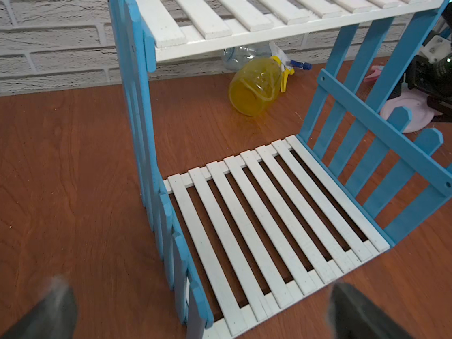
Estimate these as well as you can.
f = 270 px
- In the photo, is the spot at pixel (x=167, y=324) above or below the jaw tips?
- below
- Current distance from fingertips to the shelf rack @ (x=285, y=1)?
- around 19.6 centimeters
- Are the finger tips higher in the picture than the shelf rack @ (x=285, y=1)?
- no
